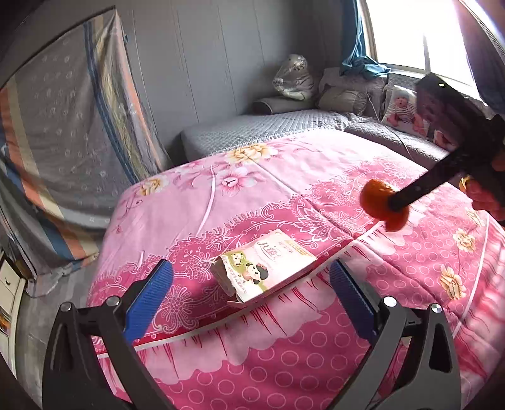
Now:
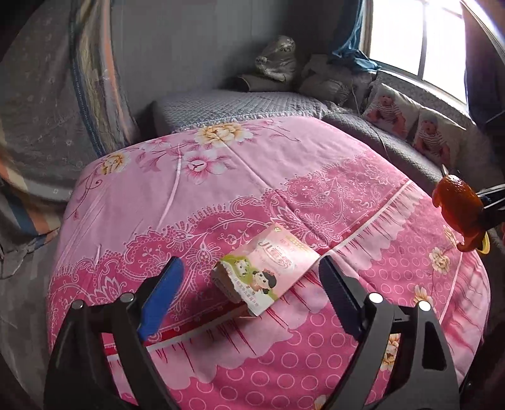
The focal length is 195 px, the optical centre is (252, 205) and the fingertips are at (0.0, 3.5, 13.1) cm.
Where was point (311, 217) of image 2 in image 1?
[335, 214]
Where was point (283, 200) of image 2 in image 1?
[308, 202]
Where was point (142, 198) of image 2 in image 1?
[182, 211]
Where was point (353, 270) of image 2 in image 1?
[377, 255]
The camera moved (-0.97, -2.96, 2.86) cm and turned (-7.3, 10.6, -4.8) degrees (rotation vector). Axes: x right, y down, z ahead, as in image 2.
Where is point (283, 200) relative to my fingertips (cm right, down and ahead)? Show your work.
In image 1: (308, 202)
Lens distortion: small
Corrected for the turn = (308, 202) rotated by (7.3, -10.6, 4.8) degrees = (272, 181)
Parallax in y = 181 - 200 = -19 px
Pixels from centre = 181 - 205 = -24 px
Depth = (focal length * move down - pixels from centre * move ahead) / parallax = (195 * (-2.96) - (-24) * 2.86) / (-19) = (-577.2 - (-68.64)) / (-19) = -508.56 / (-19) = 26.8 cm
Right of the camera = (x - centre x) * depth / focal length = (283 - 252) * 26.8 / 195 = 4.3 cm
Down from the camera = (y - centre y) * depth / focal length = (200 - 205) * 26.8 / 195 = -0.7 cm
From the fingertips = (right, down, depth) - fingertips = (4.3, -0.7, 26.8) - (0.0, 3.5, 13.1) = (4.3, -4.2, 13.7) cm
Is that point where the fingertips would close? no
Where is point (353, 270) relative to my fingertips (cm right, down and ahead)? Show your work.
In image 1: (377, 255)
Lens distortion: large, but it mostly cancels out here
Corrected for the turn = (377, 255) rotated by (7.3, -10.6, 4.8) degrees = (326, 234)
Parallax in y = 234 - 270 = -36 px
Pixels from centre = 234 - 205 = 29 px
Depth = (focal length * move down - pixels from centre * move ahead) / parallax = (195 * (-2.96) - 29 * 2.86) / (-36) = (-577.2 - 82.94) / (-36) = -660.14 / (-36) = 18.3 cm
Right of the camera: about 11.0 cm
Down from the camera: about 7.1 cm
From the fingertips = (right, down, depth) - fingertips = (11.0, 7.1, 18.3) - (0.0, 3.5, 13.1) = (11.0, 3.6, 5.2) cm
Is that point where the fingertips would close? no
